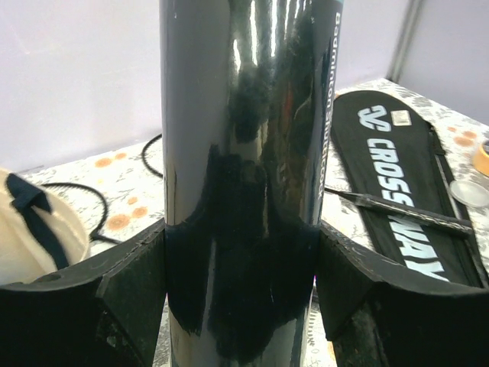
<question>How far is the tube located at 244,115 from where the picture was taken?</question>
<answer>About 8.8 cm.</answer>
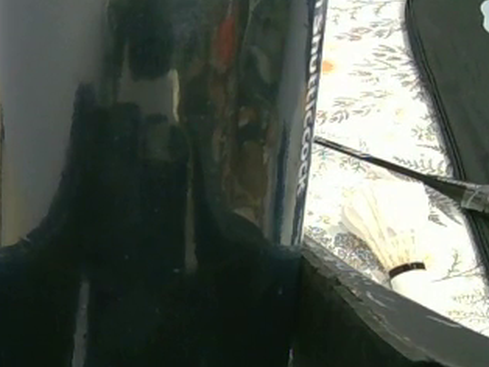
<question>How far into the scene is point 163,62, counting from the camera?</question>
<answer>About 8.8 cm.</answer>
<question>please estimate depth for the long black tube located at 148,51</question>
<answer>About 8.7 cm.</answer>
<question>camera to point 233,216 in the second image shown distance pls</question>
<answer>About 10.0 cm.</answer>
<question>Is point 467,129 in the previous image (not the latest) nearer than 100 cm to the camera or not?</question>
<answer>Yes.</answer>
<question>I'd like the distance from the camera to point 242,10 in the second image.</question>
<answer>About 9.0 cm.</answer>
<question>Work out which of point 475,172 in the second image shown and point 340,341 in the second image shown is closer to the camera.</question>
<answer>Point 340,341 in the second image shown.</answer>
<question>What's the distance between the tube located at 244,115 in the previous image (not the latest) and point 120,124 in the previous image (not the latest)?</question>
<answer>About 67.3 cm.</answer>
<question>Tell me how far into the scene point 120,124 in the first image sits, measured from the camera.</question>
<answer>About 68.4 cm.</answer>
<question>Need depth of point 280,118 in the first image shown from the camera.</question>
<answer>About 8.9 cm.</answer>
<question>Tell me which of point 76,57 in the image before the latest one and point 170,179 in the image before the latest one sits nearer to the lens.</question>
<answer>Point 170,179 in the image before the latest one.</answer>
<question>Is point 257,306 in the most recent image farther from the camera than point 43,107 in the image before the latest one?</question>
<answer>No.</answer>
